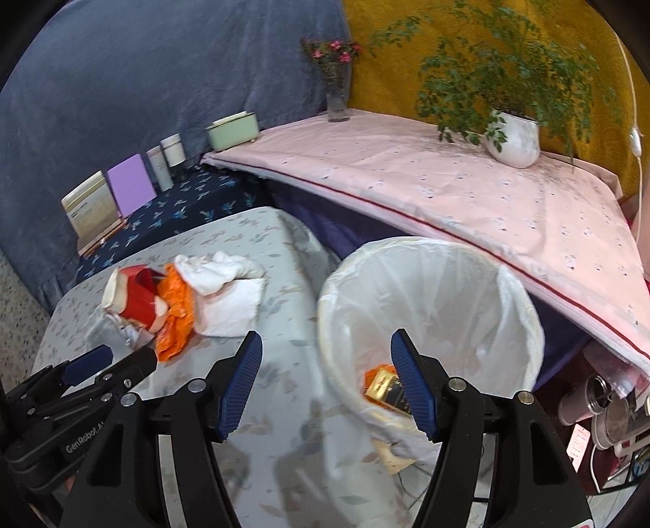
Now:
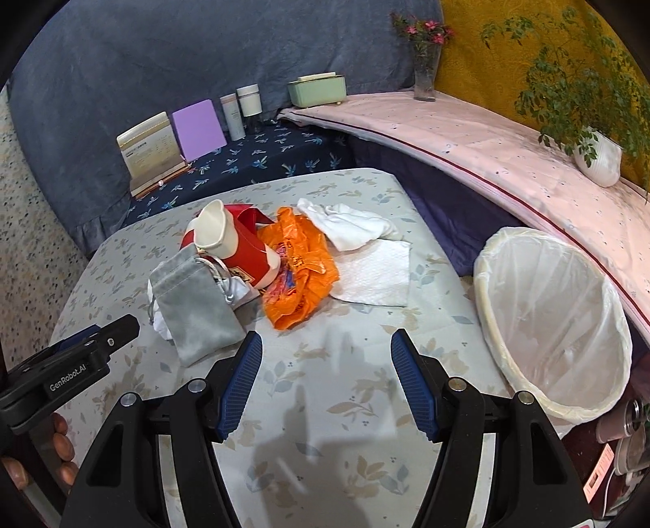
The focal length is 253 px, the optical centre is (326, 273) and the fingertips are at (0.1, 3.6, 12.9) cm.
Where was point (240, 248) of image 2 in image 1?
[129, 304]
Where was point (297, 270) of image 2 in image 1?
[168, 316]
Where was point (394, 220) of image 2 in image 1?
[260, 258]
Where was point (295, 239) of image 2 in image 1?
[177, 289]
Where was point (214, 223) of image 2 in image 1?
[112, 287]
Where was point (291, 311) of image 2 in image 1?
[167, 347]
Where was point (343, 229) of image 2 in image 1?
[202, 277]
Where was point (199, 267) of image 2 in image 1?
[106, 321]
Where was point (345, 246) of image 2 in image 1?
[206, 291]
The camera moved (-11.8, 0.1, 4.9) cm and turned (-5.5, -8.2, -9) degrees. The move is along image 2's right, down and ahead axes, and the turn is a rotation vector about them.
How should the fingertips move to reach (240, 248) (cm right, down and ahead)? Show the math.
Same point in image 1: (129, 304)
Lens distortion: too large to triangulate
Depth ≈ 19.8 cm
Right of the camera ≈ -7.1 cm
Down from the camera ≈ -2.1 cm
Offset = (right, down, depth) - fingertips = (-7.1, -2.1, 19.8) - (0.1, 3.6, 12.9) = (-7.2, -5.7, 6.9) cm
Would closing now pinch that exact spot? no
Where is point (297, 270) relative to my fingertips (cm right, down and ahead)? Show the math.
Same point in image 1: (168, 316)
Lens distortion: too large to triangulate
Depth ≈ 21.0 cm
Right of the camera = (x - centre x) * depth / focal length = (297 - 326) * 21.0 / 253 = -2.4 cm
Down from the camera = (y - centre y) * depth / focal length = (270 - 273) * 21.0 / 253 = -0.2 cm
Offset = (right, down, depth) - fingertips = (-2.4, -0.2, 21.0) - (0.1, 3.6, 12.9) = (-2.5, -3.8, 8.1) cm
Would closing now pinch that exact spot? no
